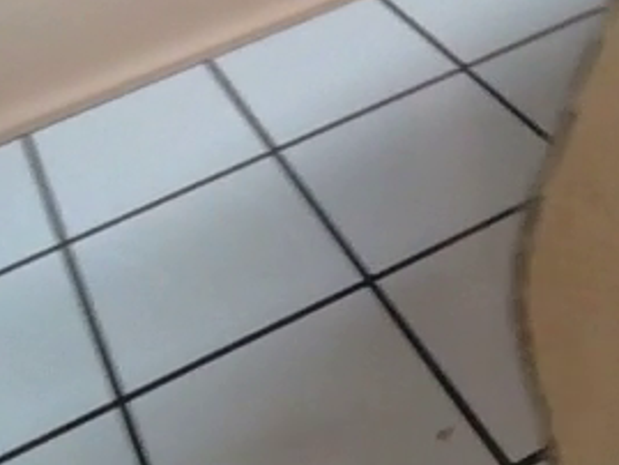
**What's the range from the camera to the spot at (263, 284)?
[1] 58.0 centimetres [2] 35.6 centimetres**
[2] 35.6 centimetres

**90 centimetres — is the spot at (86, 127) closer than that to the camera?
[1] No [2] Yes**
[2] Yes

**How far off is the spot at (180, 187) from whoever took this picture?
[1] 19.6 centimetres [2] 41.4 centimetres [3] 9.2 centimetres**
[2] 41.4 centimetres

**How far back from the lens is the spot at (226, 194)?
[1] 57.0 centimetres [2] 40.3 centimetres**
[2] 40.3 centimetres

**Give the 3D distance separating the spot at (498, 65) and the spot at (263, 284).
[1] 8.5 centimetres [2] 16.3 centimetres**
[2] 16.3 centimetres

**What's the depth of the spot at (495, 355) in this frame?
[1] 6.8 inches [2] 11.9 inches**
[2] 11.9 inches

